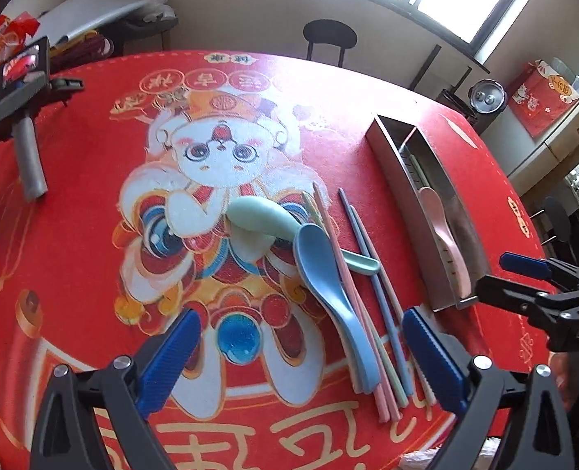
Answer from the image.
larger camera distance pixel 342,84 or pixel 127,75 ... Pixel 342,84.
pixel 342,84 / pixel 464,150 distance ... 13.0in.
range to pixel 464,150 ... 18.6in.
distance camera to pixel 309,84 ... 15.6in.
